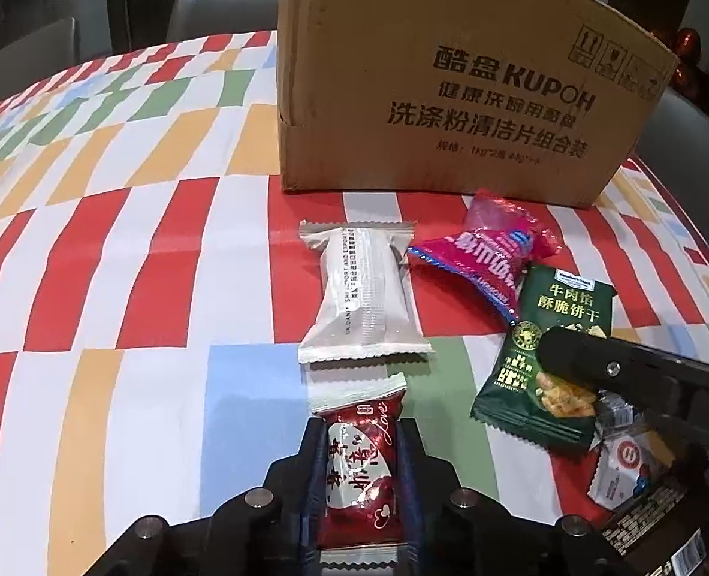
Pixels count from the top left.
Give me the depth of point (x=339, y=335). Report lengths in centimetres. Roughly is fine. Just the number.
13
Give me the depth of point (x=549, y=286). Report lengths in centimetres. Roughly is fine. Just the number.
16
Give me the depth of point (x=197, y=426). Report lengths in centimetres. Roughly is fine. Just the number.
12
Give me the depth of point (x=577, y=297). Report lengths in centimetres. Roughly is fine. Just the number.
15
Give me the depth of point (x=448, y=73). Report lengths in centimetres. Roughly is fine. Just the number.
15
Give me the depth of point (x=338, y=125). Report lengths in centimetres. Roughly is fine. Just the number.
17
